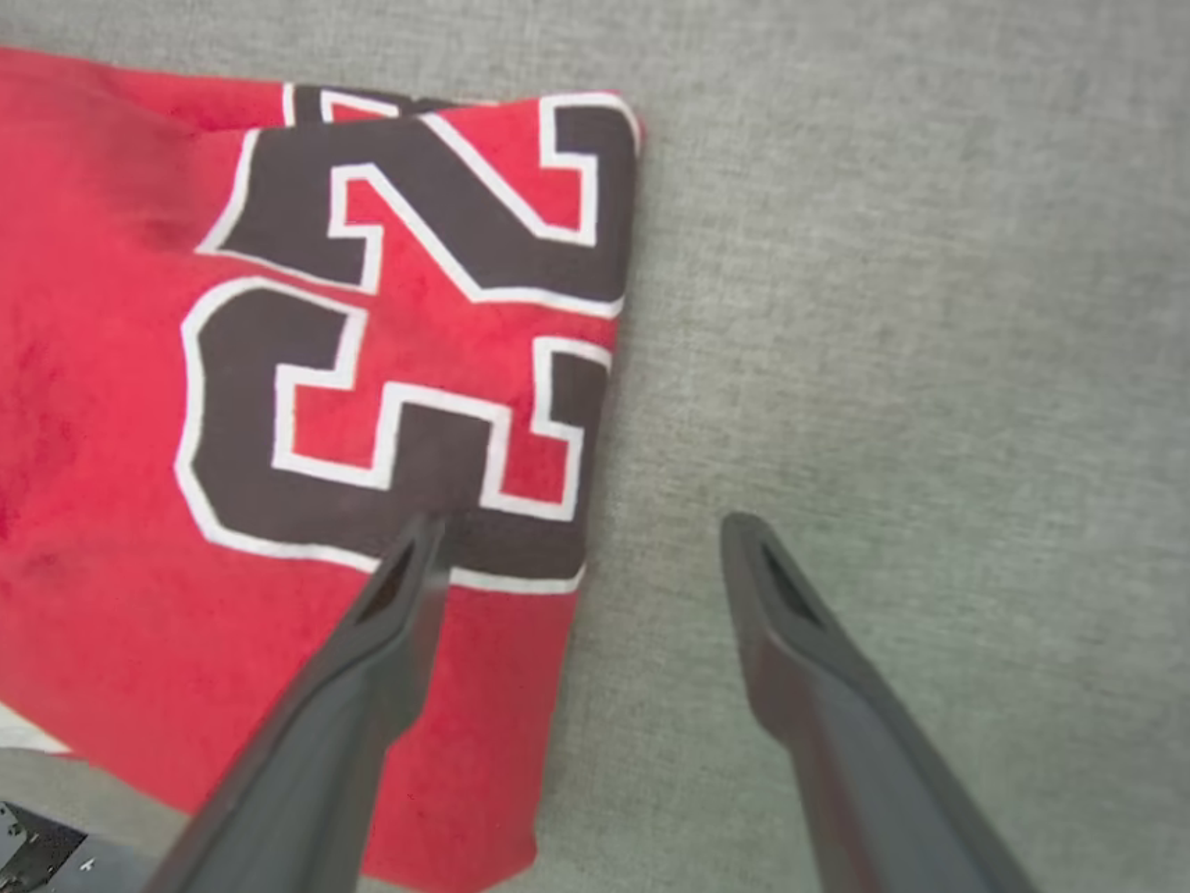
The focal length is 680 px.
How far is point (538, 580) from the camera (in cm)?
11.9
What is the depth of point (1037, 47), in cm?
12.1
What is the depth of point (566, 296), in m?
0.119
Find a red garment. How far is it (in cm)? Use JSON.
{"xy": [117, 342], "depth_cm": 10.9}
